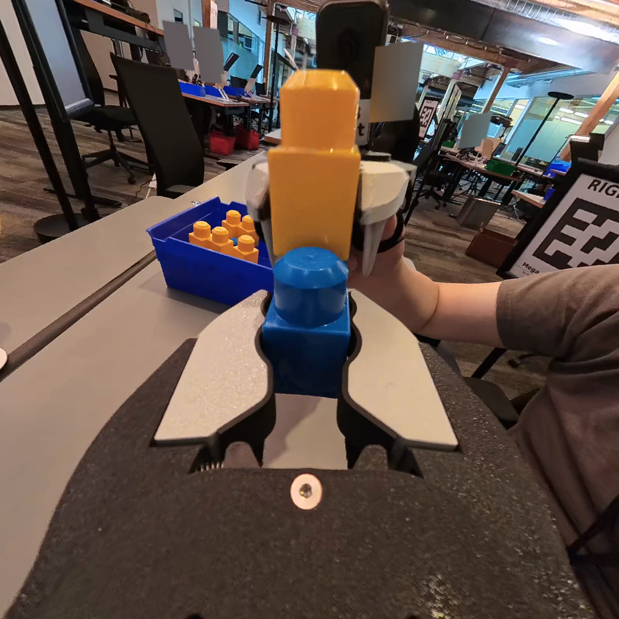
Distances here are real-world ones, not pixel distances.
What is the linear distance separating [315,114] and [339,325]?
6.8 cm

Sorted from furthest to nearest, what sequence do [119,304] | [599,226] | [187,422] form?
[599,226]
[119,304]
[187,422]

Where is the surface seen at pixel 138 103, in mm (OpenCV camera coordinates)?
(-661, -797, 1003)

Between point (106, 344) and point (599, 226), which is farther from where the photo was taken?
point (599, 226)

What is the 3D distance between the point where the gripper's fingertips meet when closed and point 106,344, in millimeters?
327

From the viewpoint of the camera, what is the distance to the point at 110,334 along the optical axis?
347 millimetres

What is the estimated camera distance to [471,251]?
2918 mm

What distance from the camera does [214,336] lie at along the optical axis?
0.309 feet

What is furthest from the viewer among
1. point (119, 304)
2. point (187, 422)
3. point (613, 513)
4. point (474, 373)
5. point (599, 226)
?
point (474, 373)

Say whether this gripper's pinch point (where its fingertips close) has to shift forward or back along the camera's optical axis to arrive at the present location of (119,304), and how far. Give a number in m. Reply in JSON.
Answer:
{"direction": "forward", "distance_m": 0.246}

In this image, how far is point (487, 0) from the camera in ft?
12.52

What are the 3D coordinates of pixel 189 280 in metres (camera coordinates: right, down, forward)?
(-0.196, -0.046, 0.422)

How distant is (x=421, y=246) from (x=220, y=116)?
155.19 inches

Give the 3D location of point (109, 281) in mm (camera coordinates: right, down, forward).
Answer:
(-328, -46, 425)

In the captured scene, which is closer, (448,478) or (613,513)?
(448,478)

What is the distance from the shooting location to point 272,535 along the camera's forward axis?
44 millimetres

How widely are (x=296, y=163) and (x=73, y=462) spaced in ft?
1.04

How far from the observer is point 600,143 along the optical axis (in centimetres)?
271.7

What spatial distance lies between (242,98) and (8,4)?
2.72 m

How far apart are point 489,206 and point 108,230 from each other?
4.54 metres

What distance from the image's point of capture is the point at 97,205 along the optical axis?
2.11 meters

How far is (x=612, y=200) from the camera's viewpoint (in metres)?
0.55

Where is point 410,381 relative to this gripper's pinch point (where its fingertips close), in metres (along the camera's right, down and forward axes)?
(0.031, 0.029, -0.066)

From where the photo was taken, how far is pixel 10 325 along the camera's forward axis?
1.070ft

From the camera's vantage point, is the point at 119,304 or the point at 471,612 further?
the point at 119,304

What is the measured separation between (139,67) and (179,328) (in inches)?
48.88

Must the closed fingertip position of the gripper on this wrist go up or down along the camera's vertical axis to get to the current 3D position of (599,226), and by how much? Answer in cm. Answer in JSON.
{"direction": "up", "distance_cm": 17.5}
